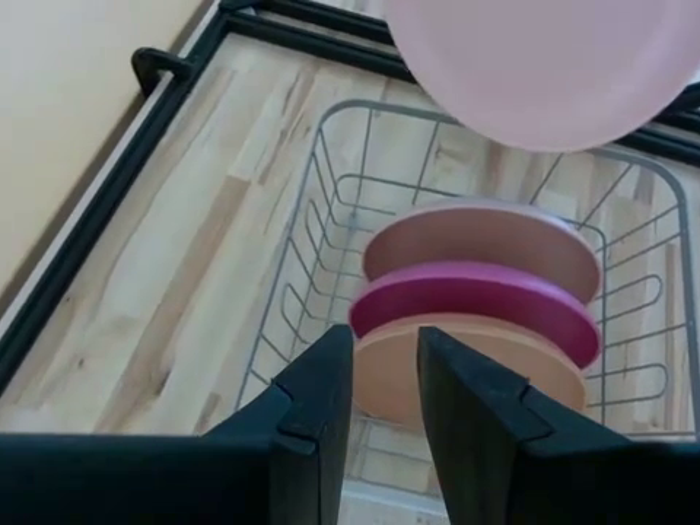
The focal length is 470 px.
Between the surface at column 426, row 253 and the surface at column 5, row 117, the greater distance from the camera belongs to the surface at column 5, row 117.
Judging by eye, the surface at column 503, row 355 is 31.5 cm from the camera.
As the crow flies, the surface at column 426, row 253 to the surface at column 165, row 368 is 28.3 cm.
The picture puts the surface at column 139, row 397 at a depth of 44.7 cm.
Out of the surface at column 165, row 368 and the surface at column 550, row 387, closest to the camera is the surface at column 550, row 387.
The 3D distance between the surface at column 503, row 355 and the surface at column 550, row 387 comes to 4.9 cm.
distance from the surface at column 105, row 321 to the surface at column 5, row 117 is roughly 32.7 cm
